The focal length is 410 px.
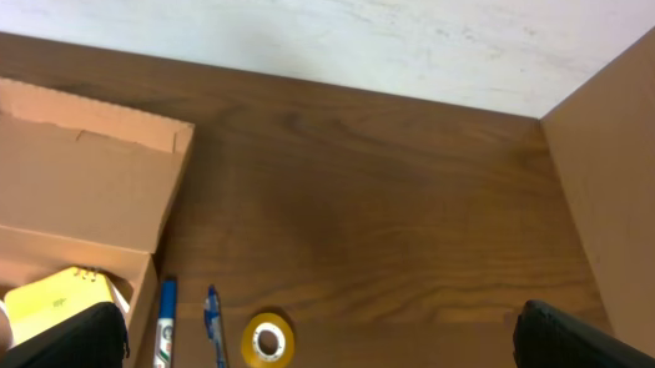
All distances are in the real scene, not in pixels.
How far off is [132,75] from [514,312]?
59.4 centimetres

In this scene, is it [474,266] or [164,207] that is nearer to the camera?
[164,207]

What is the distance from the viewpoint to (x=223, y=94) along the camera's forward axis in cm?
56.0

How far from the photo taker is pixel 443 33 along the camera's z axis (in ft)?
1.821

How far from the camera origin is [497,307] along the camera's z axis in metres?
0.528

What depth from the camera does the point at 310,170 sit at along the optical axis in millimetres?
544

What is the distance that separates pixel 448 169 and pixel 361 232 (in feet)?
0.613

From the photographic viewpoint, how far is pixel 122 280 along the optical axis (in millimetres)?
409

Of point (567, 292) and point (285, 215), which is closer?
point (285, 215)

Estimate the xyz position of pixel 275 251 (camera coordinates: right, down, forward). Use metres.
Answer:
(-0.062, 0.080, 0.477)

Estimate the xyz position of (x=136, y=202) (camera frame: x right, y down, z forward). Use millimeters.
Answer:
(-177, 17, 370)

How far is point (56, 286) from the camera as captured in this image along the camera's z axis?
0.364 m

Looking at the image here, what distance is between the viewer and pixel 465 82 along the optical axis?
644 mm

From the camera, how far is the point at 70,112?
39.7 centimetres

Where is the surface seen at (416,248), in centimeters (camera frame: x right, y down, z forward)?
(11.6, 8.5, 53.4)

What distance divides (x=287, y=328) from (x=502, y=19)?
475 mm

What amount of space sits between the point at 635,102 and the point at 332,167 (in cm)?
43.3

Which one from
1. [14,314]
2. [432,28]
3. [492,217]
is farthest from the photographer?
[492,217]

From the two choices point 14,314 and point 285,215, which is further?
point 285,215

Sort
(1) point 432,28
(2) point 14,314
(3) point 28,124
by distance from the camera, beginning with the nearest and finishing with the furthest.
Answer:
(2) point 14,314, (3) point 28,124, (1) point 432,28

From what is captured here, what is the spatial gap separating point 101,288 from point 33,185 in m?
0.112

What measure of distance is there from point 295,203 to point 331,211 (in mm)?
48

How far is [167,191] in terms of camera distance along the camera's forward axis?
388 mm
